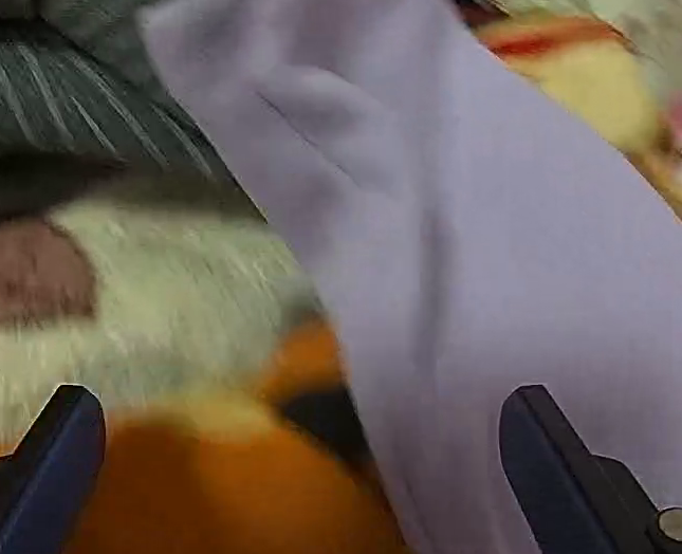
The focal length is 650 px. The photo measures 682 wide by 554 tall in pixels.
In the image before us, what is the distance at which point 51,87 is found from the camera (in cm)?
13.3

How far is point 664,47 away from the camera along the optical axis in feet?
0.967

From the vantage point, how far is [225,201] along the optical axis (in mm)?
186

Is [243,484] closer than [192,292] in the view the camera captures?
Yes

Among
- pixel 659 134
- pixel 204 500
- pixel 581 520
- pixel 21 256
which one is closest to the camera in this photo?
pixel 581 520

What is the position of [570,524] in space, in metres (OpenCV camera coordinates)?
(0.032, 0.035, 0.083)

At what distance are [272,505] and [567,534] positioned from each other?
7.3cm

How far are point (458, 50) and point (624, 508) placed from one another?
0.445ft

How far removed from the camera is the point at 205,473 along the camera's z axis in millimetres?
136

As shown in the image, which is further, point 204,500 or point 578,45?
point 578,45

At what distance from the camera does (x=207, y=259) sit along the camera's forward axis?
170 millimetres

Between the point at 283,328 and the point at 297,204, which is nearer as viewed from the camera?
the point at 297,204

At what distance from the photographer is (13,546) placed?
0.072m

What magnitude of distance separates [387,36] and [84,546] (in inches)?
5.56

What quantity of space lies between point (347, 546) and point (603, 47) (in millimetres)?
181

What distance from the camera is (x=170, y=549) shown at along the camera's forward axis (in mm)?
125

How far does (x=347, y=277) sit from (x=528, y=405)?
0.049 metres

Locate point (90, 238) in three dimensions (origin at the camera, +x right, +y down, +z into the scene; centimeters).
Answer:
(-6.7, -1.0, 16.5)

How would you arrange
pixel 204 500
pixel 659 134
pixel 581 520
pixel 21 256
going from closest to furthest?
pixel 581 520 → pixel 204 500 → pixel 21 256 → pixel 659 134

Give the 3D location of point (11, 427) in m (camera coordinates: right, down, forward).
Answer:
(-0.072, 0.035, 0.129)

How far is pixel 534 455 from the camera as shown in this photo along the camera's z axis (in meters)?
0.096

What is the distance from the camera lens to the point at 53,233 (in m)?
0.161

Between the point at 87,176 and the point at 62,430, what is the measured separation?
0.100 metres
